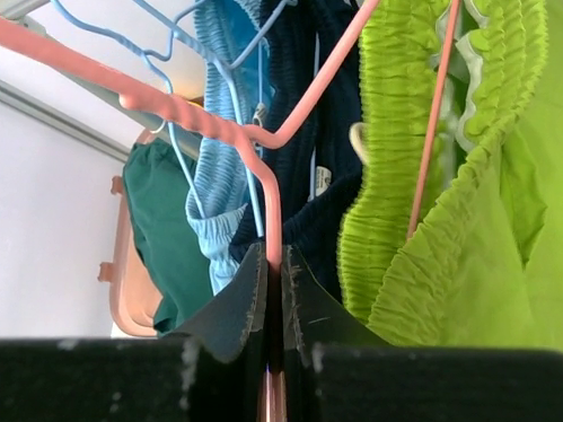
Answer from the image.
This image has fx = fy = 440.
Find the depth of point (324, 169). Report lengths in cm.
37 cm

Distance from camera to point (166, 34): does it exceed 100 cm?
no

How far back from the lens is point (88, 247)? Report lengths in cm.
93 cm

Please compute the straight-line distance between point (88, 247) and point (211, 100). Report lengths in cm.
67 cm

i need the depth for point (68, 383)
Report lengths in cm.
3 cm

